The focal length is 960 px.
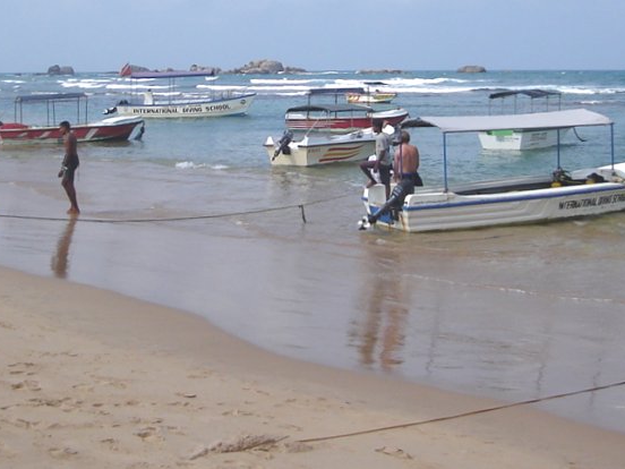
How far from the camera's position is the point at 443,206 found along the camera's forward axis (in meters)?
14.9

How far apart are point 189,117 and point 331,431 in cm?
4117

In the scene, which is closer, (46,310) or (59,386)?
(59,386)

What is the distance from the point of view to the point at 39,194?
19659mm

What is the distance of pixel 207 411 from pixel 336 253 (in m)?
7.31

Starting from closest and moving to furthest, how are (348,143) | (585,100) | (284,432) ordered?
(284,432) → (348,143) → (585,100)

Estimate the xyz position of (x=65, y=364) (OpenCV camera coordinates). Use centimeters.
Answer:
(-180, 95, 717)

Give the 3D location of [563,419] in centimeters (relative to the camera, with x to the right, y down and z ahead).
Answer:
(173, 128, 656)

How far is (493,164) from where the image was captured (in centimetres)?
2565

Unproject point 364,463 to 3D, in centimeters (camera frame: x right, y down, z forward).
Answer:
(28, 126, 527)

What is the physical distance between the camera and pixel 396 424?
6.22 metres

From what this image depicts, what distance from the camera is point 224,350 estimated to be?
8.10 meters

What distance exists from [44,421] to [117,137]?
91.4 feet

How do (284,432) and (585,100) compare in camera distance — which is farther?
(585,100)

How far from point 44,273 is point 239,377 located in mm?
4764

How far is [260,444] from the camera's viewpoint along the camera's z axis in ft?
17.7

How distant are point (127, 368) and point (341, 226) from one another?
8884 mm

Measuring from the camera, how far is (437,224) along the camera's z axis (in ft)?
49.2

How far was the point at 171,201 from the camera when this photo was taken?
18.9 m

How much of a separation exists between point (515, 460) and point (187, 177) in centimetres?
1854

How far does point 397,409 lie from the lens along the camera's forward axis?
662 centimetres

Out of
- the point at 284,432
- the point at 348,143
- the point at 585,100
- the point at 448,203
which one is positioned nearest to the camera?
the point at 284,432

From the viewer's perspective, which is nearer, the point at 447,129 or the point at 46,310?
the point at 46,310
